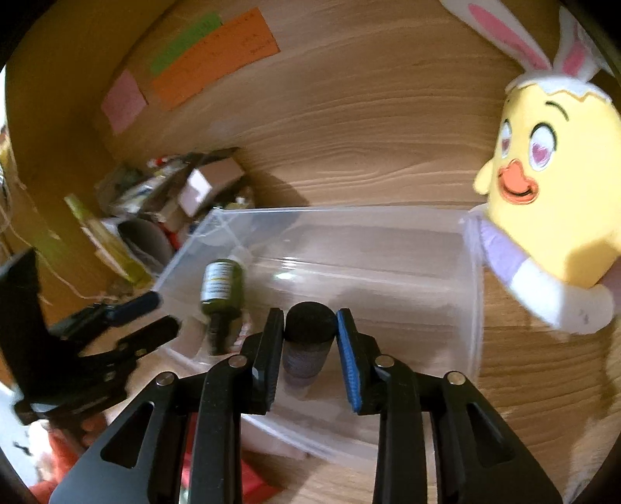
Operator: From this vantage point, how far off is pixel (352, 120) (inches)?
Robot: Around 8.7 in.
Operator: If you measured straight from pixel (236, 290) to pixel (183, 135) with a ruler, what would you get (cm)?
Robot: Around 26.3 cm.
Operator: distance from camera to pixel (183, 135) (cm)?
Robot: Around 29.8 cm.
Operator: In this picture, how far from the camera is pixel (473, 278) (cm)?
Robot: Around 11.2 cm.
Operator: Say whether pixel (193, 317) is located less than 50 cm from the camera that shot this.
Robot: Yes.
